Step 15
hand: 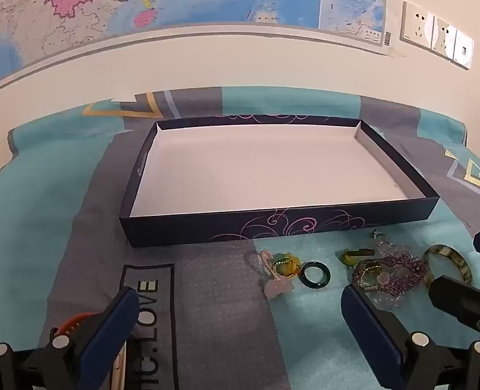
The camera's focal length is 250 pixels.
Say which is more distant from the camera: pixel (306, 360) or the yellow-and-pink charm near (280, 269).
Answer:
The yellow-and-pink charm near (280, 269)
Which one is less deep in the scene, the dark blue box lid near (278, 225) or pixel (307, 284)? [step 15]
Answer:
Pixel (307, 284)
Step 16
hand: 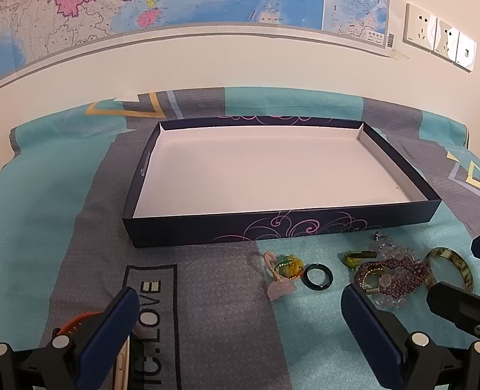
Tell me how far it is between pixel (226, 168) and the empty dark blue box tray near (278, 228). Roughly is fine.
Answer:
110 millimetres
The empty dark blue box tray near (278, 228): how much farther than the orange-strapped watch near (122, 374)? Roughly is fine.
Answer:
85 millimetres
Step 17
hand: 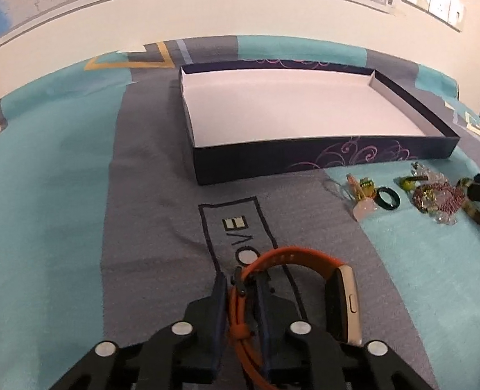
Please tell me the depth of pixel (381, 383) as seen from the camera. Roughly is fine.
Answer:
45 millimetres
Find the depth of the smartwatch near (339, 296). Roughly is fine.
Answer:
99 millimetres
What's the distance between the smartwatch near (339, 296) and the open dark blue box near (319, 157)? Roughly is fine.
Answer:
112 millimetres
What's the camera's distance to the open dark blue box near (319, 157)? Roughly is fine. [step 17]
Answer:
182 millimetres
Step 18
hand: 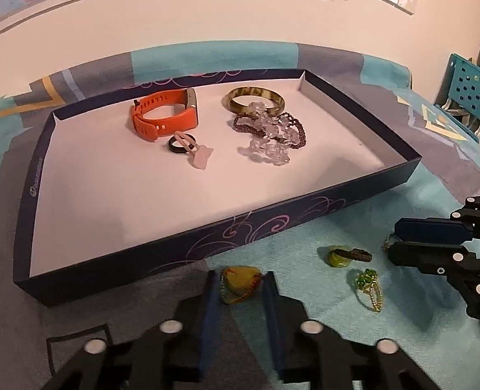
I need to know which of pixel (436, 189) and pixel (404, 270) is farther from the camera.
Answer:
Pixel (436, 189)
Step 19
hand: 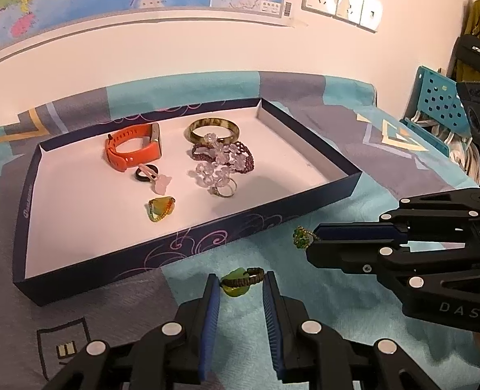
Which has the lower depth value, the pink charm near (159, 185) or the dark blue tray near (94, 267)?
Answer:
The dark blue tray
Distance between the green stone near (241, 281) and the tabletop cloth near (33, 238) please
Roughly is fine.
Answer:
164 millimetres
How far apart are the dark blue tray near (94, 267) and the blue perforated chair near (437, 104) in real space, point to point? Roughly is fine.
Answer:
986 millimetres
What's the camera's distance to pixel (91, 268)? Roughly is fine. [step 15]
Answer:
167 millimetres
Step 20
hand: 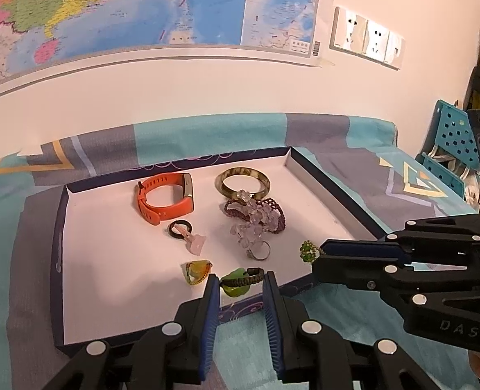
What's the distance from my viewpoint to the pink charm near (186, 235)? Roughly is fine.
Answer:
226 millimetres
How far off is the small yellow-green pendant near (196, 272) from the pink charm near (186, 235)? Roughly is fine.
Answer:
44 millimetres
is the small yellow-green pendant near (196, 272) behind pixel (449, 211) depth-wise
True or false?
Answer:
False
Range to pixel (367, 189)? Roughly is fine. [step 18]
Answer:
164 millimetres
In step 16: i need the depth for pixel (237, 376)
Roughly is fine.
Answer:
116 millimetres
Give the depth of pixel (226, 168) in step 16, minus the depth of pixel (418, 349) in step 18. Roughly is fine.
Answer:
174 millimetres
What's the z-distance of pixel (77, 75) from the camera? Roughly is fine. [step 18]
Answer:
242 millimetres
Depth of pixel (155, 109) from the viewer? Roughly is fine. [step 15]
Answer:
380 millimetres
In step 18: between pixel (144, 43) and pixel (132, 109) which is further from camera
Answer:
Pixel (144, 43)
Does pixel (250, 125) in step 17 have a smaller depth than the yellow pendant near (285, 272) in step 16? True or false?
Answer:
False
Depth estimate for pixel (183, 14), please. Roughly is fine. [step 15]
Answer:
308 millimetres
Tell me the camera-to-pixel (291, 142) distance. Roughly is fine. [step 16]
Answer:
326 millimetres
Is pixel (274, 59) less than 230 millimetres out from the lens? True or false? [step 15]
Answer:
False
